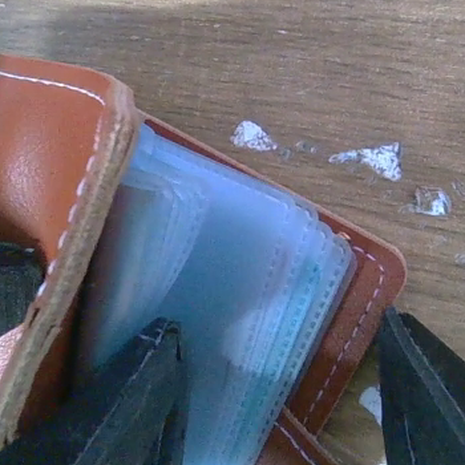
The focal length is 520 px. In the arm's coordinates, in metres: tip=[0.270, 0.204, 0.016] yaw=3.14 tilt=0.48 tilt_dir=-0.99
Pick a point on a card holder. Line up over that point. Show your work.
Card holder: pixel (5, 388)
Where the gripper would land: (283, 344)
Error right in the picture: about -0.037 m
Error up in the picture: about 0.000 m
Picture right, in the arm's axes = (cos(yaw), sin(yaw)) = (cos(3.14), sin(3.14)) = (-1.000, 0.002)
Picture up, in the arm's axes = (-sin(yaw), cos(yaw)) = (-0.002, -1.000)
Move = error right * picture right + error up * picture up = -0.037 * (-1.000, 0.002) + 0.000 * (-0.002, -1.000) = (0.037, 0.000) m
Goal = tip + move = (0.270, 0.204) + (0.037, 0.000) = (0.307, 0.204) m
Length of the move = sqrt(0.037^2 + 0.000^2) = 0.037 m
Already lined up (within 0.02 m)? 0.037 >= 0.02, so no
